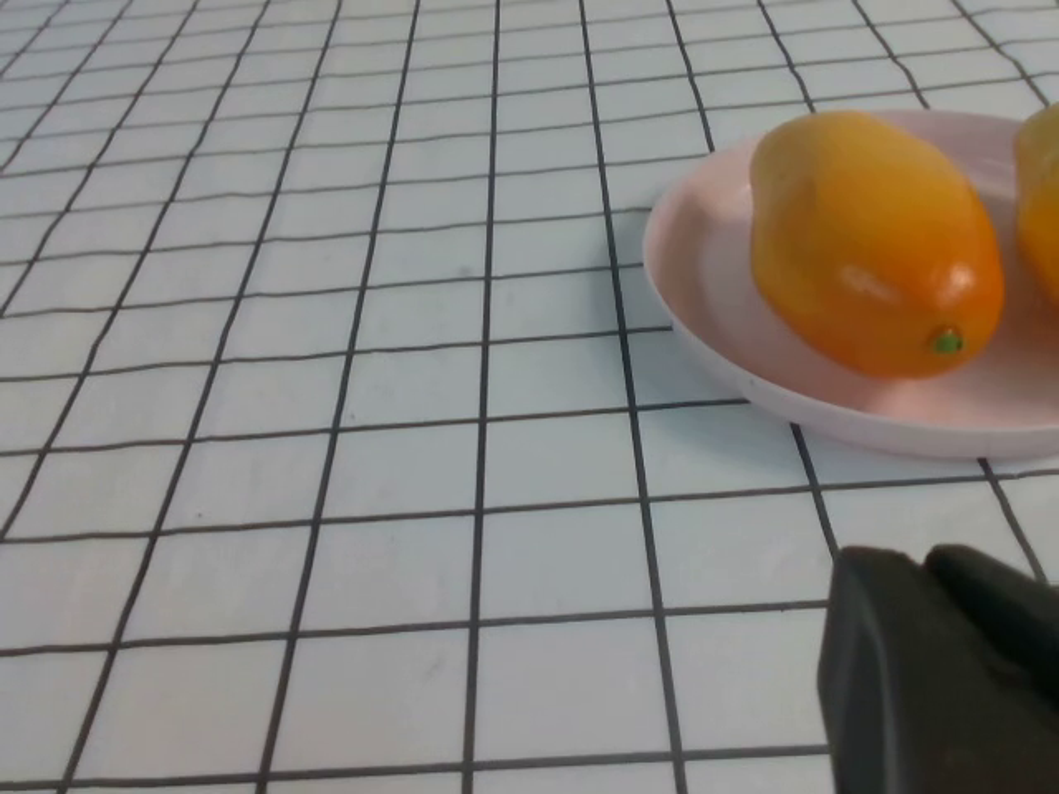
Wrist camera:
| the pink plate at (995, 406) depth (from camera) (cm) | 30 |
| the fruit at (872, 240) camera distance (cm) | 28 |
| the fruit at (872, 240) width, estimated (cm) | 7 |
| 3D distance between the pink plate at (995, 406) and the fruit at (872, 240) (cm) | 7 |
